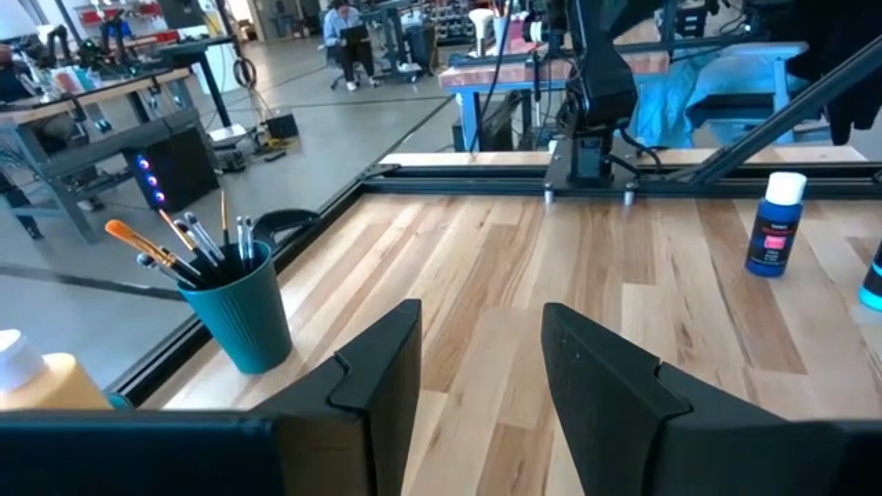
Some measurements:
**Question:** Relative to the gripper's fingertips, what are the x, y and z of the blue bottle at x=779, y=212? Camera axes x right, y down, z forward; units inches.
**Answer:** 11.6, -2.1, 11.5

**Question:** What is the camera-relative position of the teal cup, in inches, with the axes x right, y down, z forward?
**Answer:** -6.8, 2.0, 14.8

